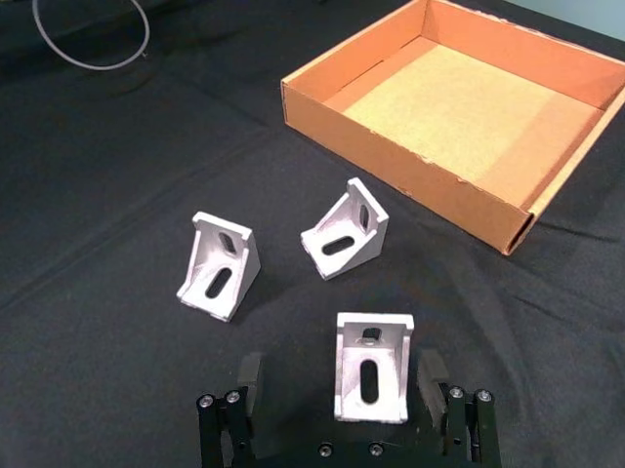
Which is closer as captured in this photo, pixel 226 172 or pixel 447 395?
pixel 447 395

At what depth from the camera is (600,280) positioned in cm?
23.4

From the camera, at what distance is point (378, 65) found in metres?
0.370

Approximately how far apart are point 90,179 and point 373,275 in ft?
0.723

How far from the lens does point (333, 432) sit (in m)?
0.188

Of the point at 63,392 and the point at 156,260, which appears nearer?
the point at 63,392

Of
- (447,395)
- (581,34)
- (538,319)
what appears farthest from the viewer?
(581,34)

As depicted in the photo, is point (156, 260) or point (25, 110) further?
point (25, 110)

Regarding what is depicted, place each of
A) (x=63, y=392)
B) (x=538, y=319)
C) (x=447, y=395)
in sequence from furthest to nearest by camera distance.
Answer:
(x=538, y=319)
(x=63, y=392)
(x=447, y=395)

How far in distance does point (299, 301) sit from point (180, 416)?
0.283ft

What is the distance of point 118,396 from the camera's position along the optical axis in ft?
0.650

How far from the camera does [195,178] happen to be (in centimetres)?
28.6

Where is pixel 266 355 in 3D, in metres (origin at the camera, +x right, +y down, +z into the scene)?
(-0.025, 0.066, 0.210)

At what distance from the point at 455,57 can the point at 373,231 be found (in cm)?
26.0

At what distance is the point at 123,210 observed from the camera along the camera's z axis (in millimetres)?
269

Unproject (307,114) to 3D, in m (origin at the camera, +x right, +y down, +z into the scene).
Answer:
(-0.004, -0.092, 0.294)

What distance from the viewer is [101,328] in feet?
0.719

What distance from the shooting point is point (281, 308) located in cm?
22.5

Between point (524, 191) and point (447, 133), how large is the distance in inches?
3.02

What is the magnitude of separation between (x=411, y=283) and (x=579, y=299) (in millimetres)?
99

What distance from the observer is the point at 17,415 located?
19.3 cm

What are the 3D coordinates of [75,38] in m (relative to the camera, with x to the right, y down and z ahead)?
(-0.248, -0.207, 0.401)

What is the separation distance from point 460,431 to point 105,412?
0.559ft
